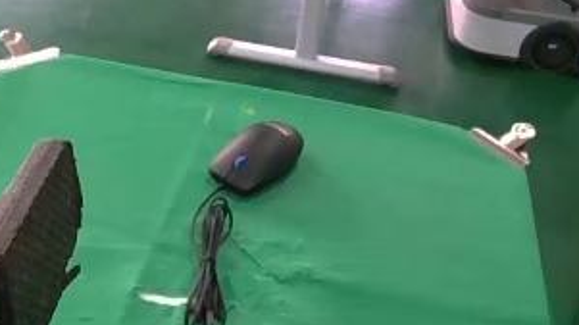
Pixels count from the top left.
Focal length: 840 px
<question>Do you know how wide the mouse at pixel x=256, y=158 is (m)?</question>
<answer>That'd be about 0.057 metres.</answer>
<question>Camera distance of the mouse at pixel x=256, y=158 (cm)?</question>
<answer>It's about 76.6 centimetres away.</answer>
